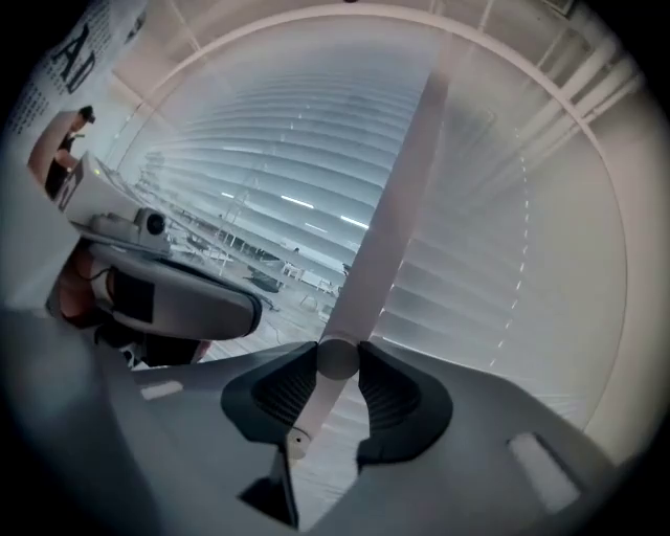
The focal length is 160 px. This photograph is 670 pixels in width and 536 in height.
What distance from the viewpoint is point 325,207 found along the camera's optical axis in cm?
16.8

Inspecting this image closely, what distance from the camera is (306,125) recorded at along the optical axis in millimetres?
186

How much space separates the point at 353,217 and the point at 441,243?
95 millimetres

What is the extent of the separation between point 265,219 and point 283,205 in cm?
2.7

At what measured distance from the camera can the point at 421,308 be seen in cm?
14.0

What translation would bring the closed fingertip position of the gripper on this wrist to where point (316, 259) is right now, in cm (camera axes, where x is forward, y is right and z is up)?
(5.7, -1.3, 5.9)

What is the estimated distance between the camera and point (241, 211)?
185mm

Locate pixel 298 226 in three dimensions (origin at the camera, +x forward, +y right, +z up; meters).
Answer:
(0.170, -0.041, 0.043)

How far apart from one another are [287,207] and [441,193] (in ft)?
0.571

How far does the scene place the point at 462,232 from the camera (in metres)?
0.141

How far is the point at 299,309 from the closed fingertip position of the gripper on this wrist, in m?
0.062

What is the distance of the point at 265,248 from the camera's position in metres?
0.174

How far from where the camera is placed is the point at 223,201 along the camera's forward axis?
19.4 centimetres

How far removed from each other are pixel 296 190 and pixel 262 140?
0.124 m

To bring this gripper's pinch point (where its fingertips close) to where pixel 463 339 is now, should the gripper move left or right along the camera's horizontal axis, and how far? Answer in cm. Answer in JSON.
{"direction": "right", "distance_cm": 14.1}

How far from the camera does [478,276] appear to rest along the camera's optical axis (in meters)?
0.135

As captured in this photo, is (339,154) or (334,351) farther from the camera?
(339,154)

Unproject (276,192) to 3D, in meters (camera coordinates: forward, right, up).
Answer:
(0.179, -0.073, 0.091)

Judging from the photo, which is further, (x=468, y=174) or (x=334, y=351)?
(x=468, y=174)

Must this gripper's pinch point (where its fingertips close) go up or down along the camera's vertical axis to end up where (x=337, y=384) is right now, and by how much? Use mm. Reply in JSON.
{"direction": "down", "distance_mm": 38}

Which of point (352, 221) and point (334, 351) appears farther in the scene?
point (352, 221)

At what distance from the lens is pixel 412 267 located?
143mm

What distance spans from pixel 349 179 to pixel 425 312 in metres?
0.164

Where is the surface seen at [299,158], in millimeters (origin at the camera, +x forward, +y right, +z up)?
(179, -47, 138)

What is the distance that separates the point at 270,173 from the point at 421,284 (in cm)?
22.3
